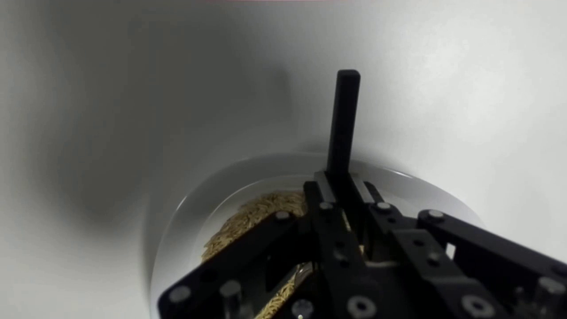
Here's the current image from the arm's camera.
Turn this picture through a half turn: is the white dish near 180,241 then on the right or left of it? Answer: right
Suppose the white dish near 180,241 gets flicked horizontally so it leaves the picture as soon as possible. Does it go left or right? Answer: left
